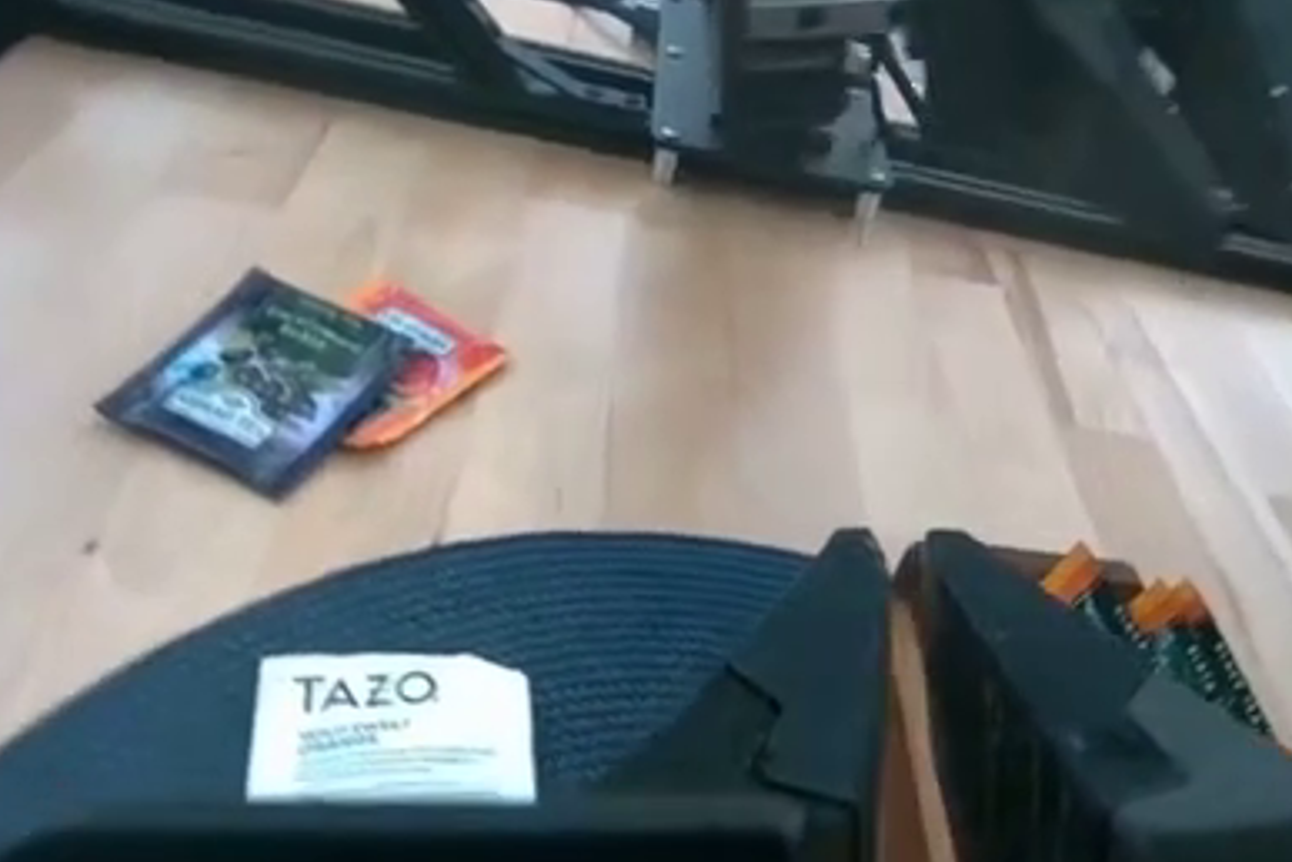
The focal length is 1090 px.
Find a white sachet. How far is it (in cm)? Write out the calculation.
Location: (398, 730)
Edges: (252, 728), (532, 728)
Apparent span = 532 - 252 = 280 px
Real span ≈ 6.7 cm
Distance from the camera = focal length · real span / apparent span = 1090 · 6.7 / 280 = 26.1 cm
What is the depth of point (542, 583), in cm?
32.6
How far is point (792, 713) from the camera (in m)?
0.069
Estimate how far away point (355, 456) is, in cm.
34.8
